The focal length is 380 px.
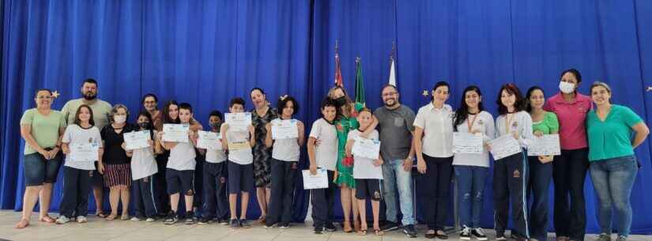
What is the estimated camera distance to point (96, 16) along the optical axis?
4980 millimetres

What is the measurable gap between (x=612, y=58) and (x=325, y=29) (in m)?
3.02

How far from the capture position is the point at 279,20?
15.0ft

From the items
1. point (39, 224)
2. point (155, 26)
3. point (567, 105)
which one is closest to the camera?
point (567, 105)

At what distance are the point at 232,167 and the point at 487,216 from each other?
2.67 metres

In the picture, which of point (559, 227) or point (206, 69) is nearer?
point (559, 227)

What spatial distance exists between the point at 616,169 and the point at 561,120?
540mm

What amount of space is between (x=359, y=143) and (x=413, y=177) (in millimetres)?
779

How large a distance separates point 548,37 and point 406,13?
1491 millimetres

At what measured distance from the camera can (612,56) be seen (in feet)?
12.7

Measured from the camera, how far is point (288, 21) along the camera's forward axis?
4.55 meters

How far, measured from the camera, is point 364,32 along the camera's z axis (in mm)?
4398

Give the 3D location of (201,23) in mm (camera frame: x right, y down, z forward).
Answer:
(-1558, -1213, 4793)

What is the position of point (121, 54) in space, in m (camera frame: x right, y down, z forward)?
(-2.63, -0.85, 4.93)

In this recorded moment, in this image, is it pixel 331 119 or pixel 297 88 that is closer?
pixel 331 119

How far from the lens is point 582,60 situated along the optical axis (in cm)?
394

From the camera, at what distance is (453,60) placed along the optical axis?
4.17 meters

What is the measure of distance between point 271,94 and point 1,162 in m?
3.77

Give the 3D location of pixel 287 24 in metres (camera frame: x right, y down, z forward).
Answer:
(-0.46, -1.13, 4.54)

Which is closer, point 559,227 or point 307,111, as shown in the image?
point 559,227

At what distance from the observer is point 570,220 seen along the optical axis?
3.25 m

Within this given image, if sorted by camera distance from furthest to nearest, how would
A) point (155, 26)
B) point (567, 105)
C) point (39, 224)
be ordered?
point (155, 26) → point (39, 224) → point (567, 105)

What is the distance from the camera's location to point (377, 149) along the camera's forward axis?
3385 mm
